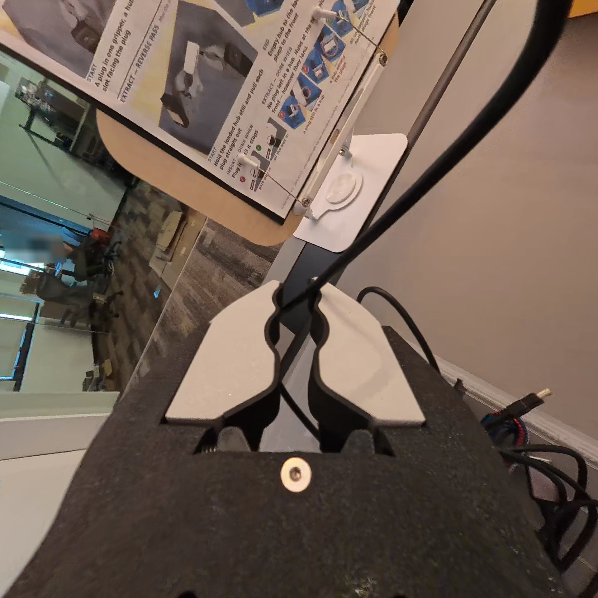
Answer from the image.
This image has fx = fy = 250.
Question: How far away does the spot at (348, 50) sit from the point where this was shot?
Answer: 29.6 centimetres, roughly.

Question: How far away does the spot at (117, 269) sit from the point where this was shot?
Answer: 461.2 centimetres, roughly.

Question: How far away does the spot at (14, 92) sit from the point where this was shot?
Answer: 411.3 centimetres, roughly.

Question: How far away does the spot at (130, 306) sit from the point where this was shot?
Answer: 354.0 centimetres, roughly.

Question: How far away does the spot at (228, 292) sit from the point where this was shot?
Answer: 196.2 centimetres, roughly.

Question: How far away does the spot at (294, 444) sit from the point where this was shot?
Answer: 37.5 centimetres, roughly.

